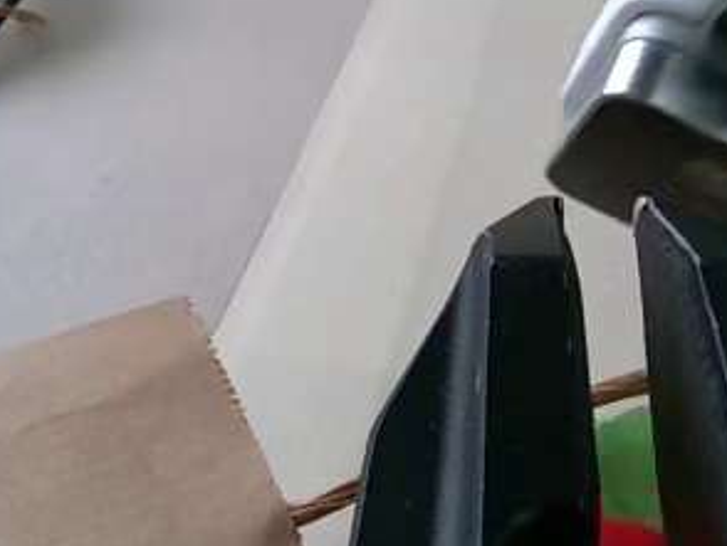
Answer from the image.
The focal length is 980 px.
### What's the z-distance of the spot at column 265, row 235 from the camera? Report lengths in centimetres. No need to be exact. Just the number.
35

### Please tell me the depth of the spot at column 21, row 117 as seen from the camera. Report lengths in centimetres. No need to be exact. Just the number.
42

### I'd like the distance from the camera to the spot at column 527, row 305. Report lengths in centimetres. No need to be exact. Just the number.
8

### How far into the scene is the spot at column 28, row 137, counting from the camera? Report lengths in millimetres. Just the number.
405

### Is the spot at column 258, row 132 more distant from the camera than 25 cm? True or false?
true

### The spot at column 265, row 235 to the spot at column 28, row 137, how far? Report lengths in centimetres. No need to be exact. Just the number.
12

